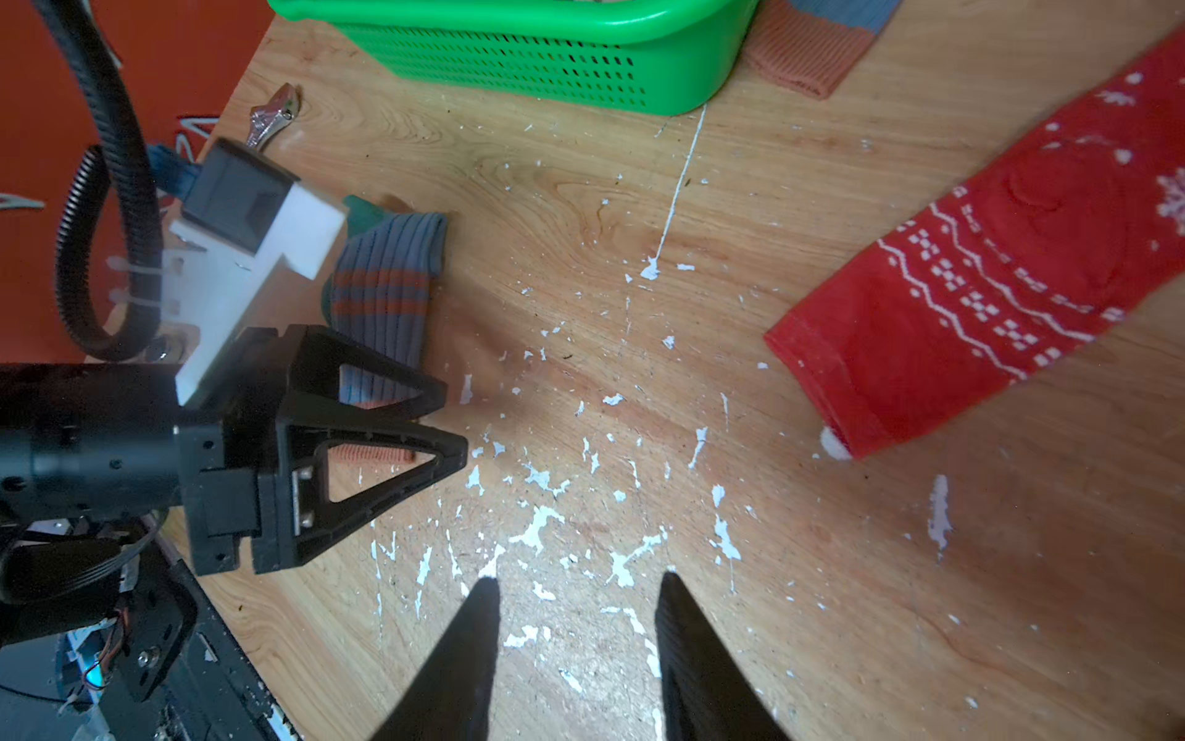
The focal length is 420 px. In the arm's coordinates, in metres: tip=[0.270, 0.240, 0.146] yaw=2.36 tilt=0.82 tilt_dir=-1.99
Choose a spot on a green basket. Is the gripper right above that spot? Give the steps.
Green basket: pixel (574, 65)
Spot straight below the gripper: (672, 542)
Error right in the picture ≈ -0.035 m
Error up in the picture ≈ 0.247 m
Picture right, in the arm's axes = (cos(yaw), sin(yaw)) = (cos(2.36), sin(2.36)) = (-0.710, 0.704)
Picture up, in the arm's axes = (-sin(yaw), cos(yaw)) = (-0.704, -0.710)
Move = error right × picture right + error up × picture up = -0.035 × (-0.710, 0.704) + 0.247 × (-0.704, -0.710) = (-0.149, -0.200) m
New position = tip + move = (0.270, 0.240) + (-0.149, -0.200) = (0.121, 0.040) m
Distance to move = √((-0.149)² + (-0.200)²) = 0.249 m
Lined up (within 0.02 m)? 0.249 ≥ 0.02, so no
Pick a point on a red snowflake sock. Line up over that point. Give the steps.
Red snowflake sock: pixel (1026, 260)
Spot straight below the gripper: (672, 542)
Error right in the picture ≈ 0.163 m
Error up in the picture ≈ 0.117 m
Picture right, in the arm's axes = (cos(yaw), sin(yaw)) = (cos(2.36), sin(2.36)) = (-0.710, 0.704)
Picture up, in the arm's axes = (-sin(yaw), cos(yaw)) = (-0.704, -0.710)
Move = error right × picture right + error up × picture up = 0.163 × (-0.710, 0.704) + 0.117 × (-0.704, -0.710) = (-0.198, 0.032) m
New position = tip + move = (0.270, 0.240) + (-0.198, 0.032) = (0.072, 0.272) m
Distance to move = √((-0.198)² + 0.032²) = 0.201 m
Already lined up (within 0.02 m)? 0.201 ≥ 0.02, so no
